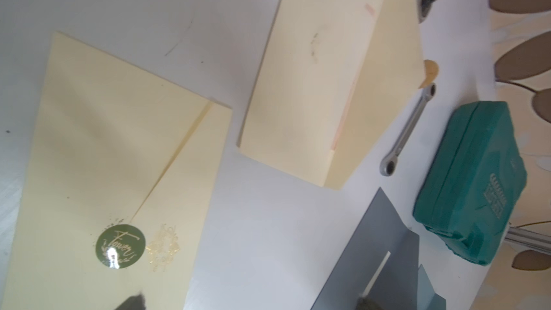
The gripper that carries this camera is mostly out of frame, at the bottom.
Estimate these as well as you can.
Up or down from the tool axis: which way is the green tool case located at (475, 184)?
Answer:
Down
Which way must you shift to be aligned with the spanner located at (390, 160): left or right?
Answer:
Right
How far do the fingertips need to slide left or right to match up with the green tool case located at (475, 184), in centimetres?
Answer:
Right 31.4 cm
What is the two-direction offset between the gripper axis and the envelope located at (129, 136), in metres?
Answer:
Left 0.082 m; up 0.050 m
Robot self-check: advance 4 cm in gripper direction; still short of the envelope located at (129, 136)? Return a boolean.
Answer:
True
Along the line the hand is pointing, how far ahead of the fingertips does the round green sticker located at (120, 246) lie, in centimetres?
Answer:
5.8 cm
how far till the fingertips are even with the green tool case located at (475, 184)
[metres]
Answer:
0.208 m
